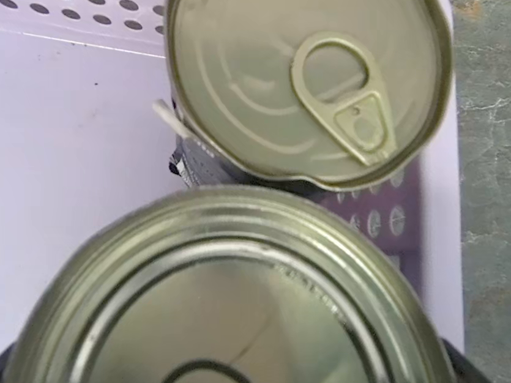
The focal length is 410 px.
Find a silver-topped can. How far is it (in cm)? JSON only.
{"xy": [312, 46], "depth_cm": 10.2}
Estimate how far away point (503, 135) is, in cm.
22.1
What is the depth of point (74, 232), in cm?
18.8
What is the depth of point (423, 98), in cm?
10.2
